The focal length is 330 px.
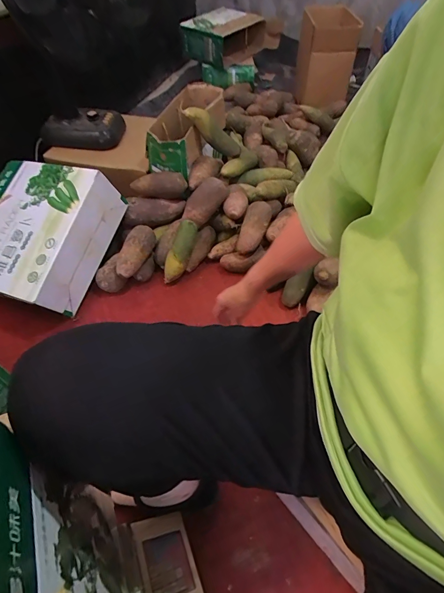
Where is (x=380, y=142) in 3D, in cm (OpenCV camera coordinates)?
(11.4, -11.1, 24.0)

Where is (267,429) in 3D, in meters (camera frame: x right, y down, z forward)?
(0.043, 0.125, 0.314)

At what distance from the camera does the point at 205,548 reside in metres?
0.54

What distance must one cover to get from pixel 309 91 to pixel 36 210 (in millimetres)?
1166

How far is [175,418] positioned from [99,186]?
0.71m

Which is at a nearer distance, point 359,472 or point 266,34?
point 359,472

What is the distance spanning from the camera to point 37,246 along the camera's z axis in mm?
779

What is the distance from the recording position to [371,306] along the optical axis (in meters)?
0.23

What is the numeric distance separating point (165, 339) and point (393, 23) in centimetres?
107.9

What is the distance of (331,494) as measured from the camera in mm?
315

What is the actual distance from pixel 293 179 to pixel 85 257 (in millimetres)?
675

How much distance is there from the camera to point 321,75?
1354 mm

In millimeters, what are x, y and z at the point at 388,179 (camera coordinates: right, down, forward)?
(111, -78, 222)

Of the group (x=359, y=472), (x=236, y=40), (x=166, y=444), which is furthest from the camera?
(x=236, y=40)

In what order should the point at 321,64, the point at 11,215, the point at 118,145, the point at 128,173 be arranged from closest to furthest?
1. the point at 11,215
2. the point at 128,173
3. the point at 118,145
4. the point at 321,64

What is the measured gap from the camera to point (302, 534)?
54.7cm

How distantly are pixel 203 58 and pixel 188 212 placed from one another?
115.6 cm

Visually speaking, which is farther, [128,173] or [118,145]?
[118,145]

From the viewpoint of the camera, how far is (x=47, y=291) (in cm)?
76.6

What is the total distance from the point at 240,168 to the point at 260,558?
986mm

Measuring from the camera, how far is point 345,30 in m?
1.30

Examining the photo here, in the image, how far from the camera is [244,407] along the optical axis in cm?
31.3

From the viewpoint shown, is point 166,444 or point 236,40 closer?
point 166,444
